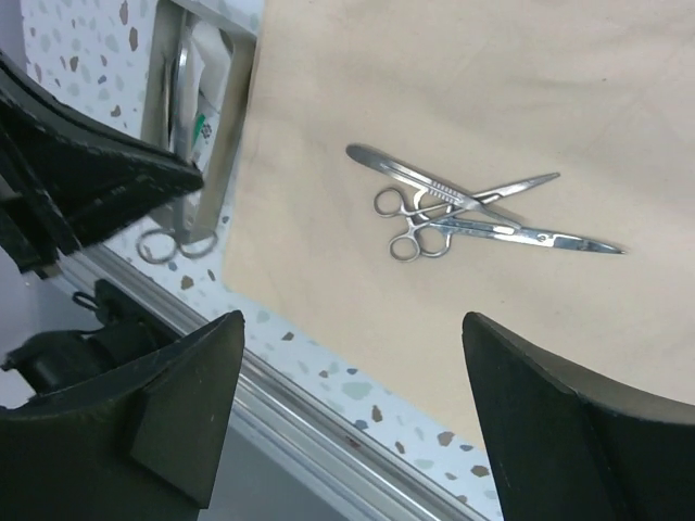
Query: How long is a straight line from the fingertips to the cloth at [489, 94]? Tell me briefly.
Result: Around 0.187 m to the cloth at [489, 94].
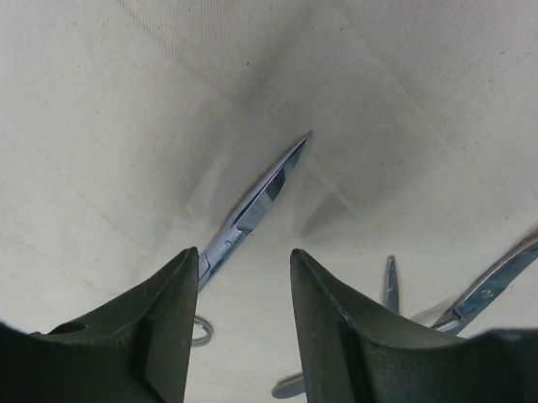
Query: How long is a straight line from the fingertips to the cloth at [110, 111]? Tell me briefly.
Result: Around 0.074 m to the cloth at [110, 111].
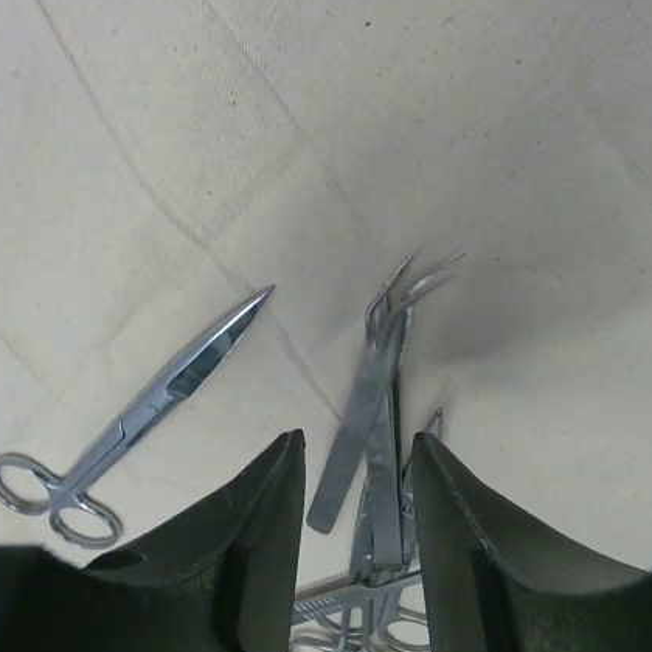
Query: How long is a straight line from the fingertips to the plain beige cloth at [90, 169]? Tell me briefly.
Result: Around 0.094 m to the plain beige cloth at [90, 169].
